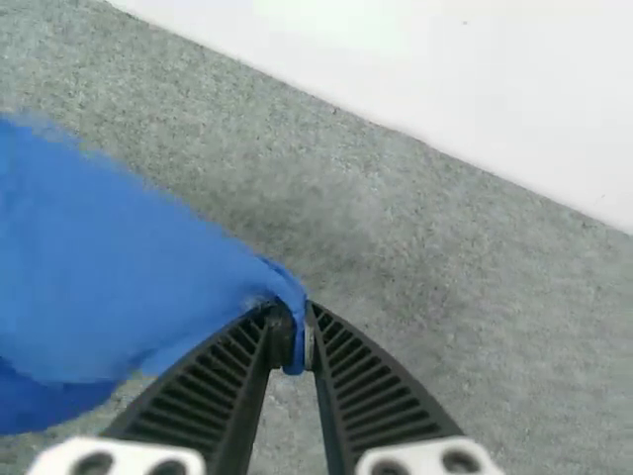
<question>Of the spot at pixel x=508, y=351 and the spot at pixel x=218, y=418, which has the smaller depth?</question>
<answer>The spot at pixel x=218, y=418</answer>
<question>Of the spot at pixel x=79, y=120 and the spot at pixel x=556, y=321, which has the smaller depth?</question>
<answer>The spot at pixel x=79, y=120</answer>
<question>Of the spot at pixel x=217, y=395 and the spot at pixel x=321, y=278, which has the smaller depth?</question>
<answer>The spot at pixel x=217, y=395</answer>
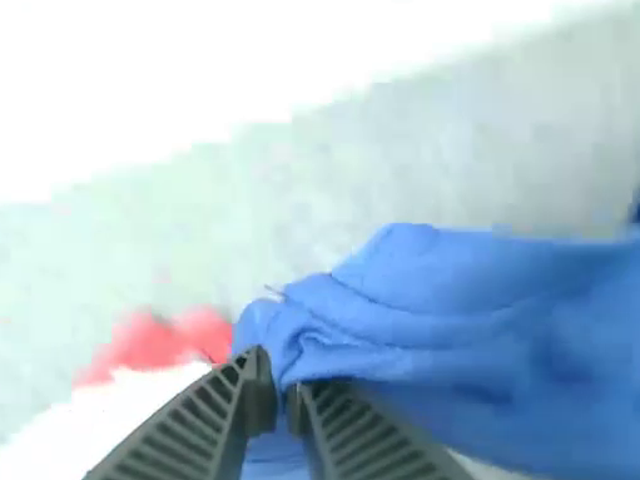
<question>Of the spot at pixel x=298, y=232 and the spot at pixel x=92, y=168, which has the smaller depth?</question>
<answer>The spot at pixel x=298, y=232</answer>
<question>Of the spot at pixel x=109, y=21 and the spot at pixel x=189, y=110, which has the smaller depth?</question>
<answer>The spot at pixel x=109, y=21</answer>
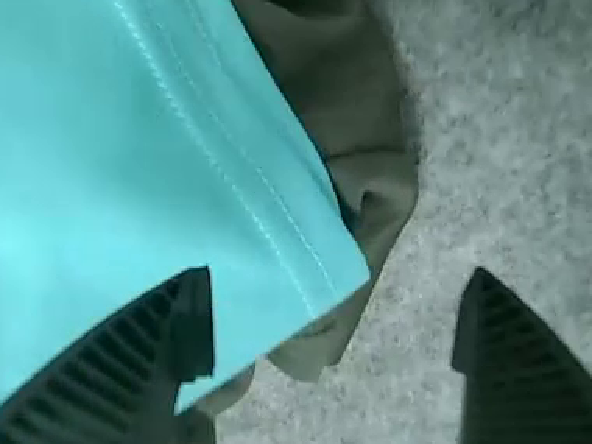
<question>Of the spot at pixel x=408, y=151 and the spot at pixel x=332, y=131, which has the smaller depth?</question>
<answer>The spot at pixel x=332, y=131</answer>
